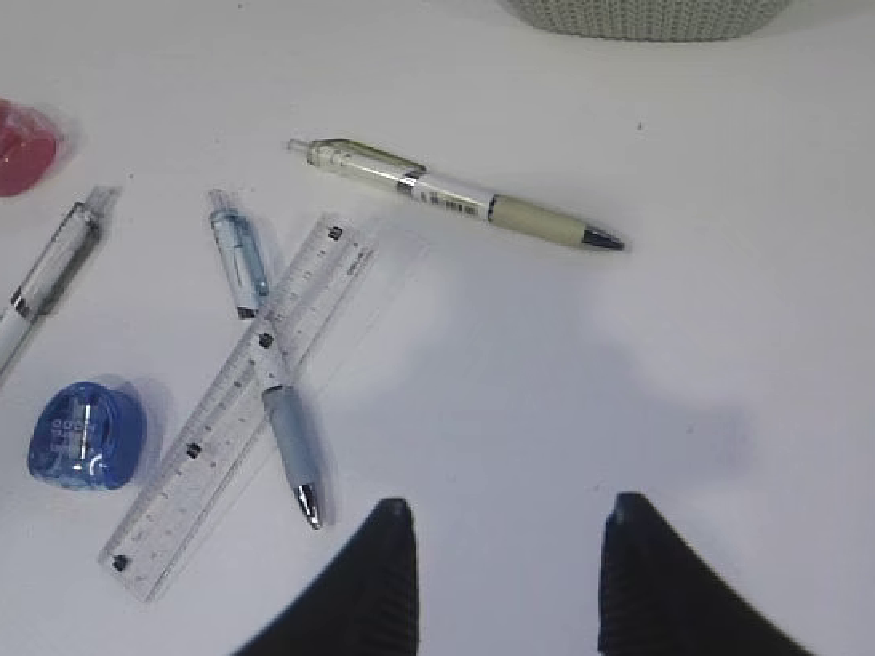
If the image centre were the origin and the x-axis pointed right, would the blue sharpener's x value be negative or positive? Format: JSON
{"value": "negative"}
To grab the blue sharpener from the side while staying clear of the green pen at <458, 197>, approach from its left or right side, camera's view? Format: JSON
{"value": "left"}
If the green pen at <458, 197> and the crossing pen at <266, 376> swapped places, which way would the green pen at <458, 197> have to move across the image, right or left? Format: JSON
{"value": "left"}
